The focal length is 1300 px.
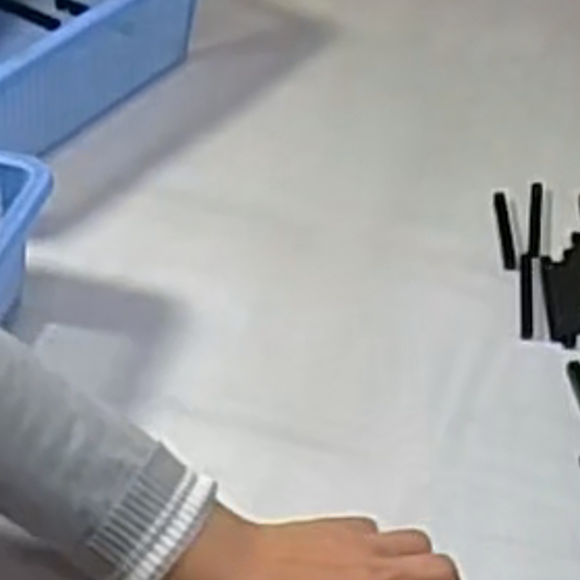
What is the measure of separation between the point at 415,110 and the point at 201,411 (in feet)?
1.189

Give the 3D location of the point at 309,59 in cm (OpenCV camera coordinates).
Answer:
(1.6, -18.7, 108.7)

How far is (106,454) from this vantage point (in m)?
0.596

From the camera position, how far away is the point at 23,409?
0.588 m

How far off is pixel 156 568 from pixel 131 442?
0.060 m

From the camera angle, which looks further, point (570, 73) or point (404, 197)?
point (570, 73)

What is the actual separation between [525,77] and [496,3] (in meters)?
0.129

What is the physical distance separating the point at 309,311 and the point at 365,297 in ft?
0.129

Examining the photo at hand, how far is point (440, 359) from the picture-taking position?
2.684 feet

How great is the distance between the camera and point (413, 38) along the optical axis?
111.0 centimetres

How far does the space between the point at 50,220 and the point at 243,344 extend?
17.8cm

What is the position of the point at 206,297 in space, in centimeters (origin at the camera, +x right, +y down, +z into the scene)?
(-5.6, 0.5, 86.6)

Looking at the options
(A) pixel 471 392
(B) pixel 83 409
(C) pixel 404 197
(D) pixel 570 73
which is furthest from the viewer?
(D) pixel 570 73

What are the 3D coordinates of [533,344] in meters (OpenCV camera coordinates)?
(0.155, 0.035, 0.826)

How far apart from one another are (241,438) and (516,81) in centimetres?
43.5

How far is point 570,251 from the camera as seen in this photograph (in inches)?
35.25

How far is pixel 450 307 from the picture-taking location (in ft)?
2.798

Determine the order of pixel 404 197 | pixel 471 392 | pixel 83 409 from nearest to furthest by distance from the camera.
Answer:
pixel 83 409 < pixel 471 392 < pixel 404 197

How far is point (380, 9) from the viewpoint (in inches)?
45.20

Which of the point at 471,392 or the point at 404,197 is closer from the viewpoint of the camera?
the point at 471,392

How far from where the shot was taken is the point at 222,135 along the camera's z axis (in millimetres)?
1009

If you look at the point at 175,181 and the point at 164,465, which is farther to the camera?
the point at 175,181

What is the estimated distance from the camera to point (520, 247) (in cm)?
89.6
